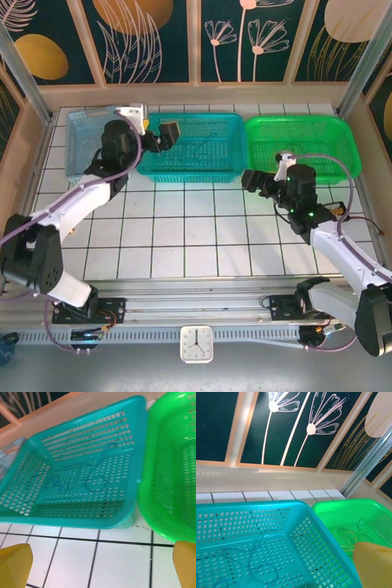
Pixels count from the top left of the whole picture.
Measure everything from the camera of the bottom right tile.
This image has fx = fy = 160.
To line the gripper up with the green basket at 333,508, it needs to move 7 inches right.
In the photo, the teal basket at 222,510 is found to the left of the gripper.
In the gripper's forward direction, the gap from the tips to the green basket at 333,508 measures 14 inches.
